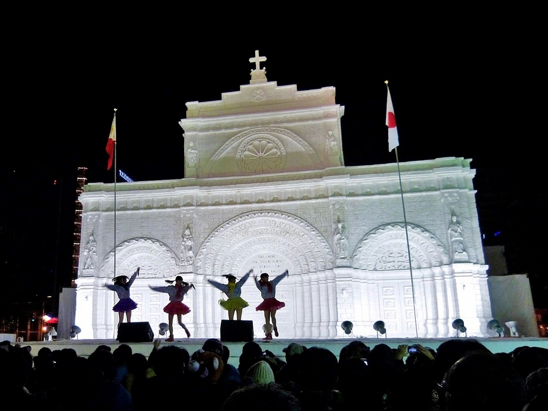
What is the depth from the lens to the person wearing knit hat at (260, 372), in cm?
491.8
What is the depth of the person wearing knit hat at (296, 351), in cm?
669.9
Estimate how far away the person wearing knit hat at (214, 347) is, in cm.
630.5
